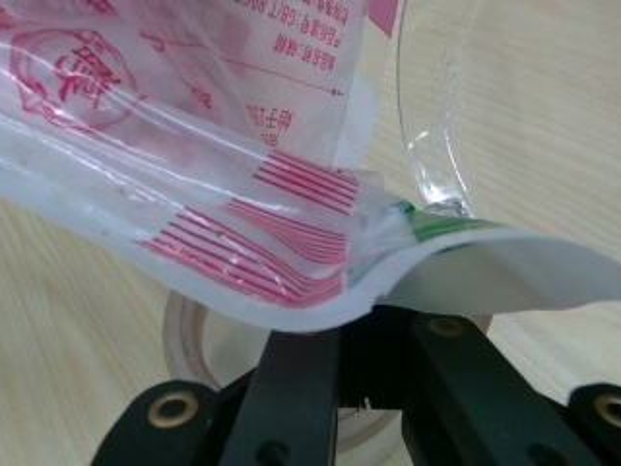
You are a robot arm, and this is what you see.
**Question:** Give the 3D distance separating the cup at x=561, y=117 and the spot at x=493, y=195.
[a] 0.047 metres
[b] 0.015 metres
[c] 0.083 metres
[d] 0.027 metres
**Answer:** c

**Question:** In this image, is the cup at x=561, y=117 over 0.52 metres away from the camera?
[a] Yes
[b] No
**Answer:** b

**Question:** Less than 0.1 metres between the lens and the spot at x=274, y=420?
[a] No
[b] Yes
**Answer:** b

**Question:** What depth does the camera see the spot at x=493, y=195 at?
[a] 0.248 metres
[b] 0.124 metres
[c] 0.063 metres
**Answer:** a

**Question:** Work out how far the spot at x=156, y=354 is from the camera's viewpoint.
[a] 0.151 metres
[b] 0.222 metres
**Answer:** b

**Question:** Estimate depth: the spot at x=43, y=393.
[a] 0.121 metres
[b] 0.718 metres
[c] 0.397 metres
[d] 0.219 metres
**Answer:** d

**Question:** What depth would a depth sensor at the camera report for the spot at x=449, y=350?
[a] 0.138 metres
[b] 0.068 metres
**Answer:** b

